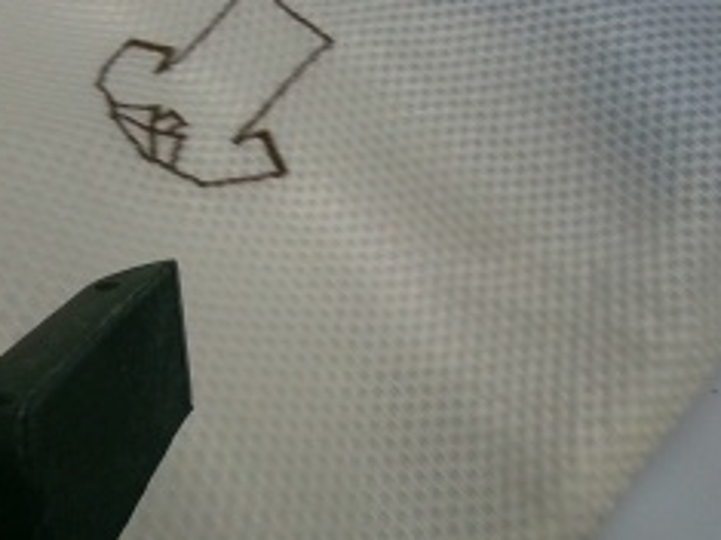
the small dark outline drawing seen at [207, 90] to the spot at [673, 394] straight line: 0.143 m
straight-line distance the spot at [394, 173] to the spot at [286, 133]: 0.031 m
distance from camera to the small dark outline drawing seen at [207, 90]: 0.185 m
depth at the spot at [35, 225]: 0.160 m
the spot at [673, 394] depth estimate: 0.153 m
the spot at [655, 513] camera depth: 0.154 m
